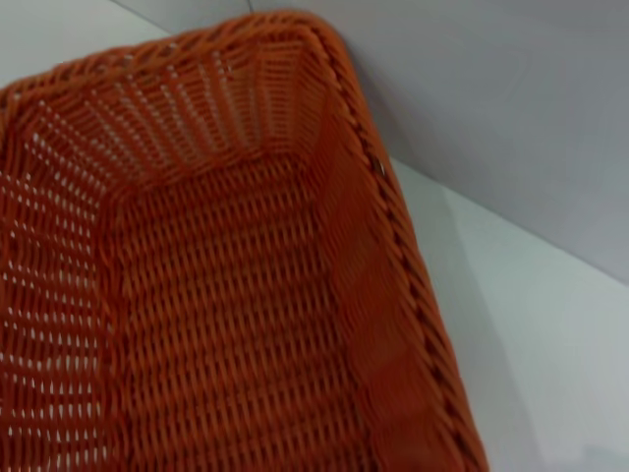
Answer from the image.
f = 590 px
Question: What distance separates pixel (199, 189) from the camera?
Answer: I'd estimate 16.1 in.

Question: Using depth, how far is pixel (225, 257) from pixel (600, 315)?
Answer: Straight line: 9.1 in.

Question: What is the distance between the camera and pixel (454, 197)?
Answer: About 15.3 in.

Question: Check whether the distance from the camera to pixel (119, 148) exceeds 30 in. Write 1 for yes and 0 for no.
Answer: 0

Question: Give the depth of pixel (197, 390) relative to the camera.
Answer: I'd estimate 14.0 in.

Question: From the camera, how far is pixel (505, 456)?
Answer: Looks like 12.9 in.

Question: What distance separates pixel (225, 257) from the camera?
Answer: Somewhere near 15.3 in.

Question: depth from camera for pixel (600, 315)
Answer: Its depth is about 13.8 in.

